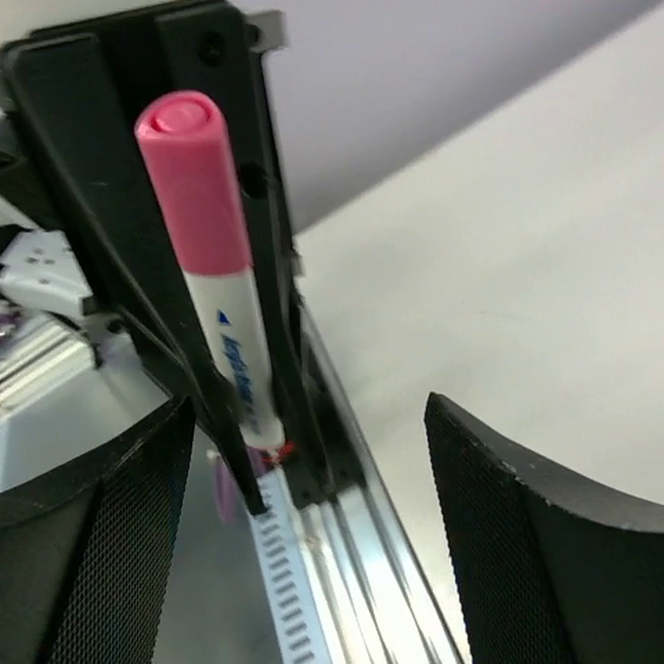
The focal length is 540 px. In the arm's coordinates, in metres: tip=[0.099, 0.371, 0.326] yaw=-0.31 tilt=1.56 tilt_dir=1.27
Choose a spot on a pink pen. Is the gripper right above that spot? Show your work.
Pink pen: pixel (180, 130)
Spot straight below the gripper: (307, 409)
Error right in the image ≈ 0.021 m (measured parallel to the ground, though from here the point appears left of the landing spot)
Error up in the image ≈ -0.005 m (measured parallel to the ground, though from here the point appears above the landing spot)
Image right, in the arm's axes = (cos(yaw), sin(yaw)) = (cos(-0.31), sin(-0.31)) = (0.952, -0.305)
Image up, in the arm's axes = (-sin(yaw), cos(yaw)) = (0.305, 0.952)
Move = error right × image right + error up × image up = 0.021 × (0.952, -0.305) + (-0.005) × (0.305, 0.952) = (0.018, -0.011) m
Goal = tip + move = (0.099, 0.371) + (0.018, -0.011) = (0.117, 0.360) m
Length of the move = √(0.018² + (-0.011)²) = 0.021 m
Lined up (within 0.02 m)? 0.021 ≥ 0.02, so no
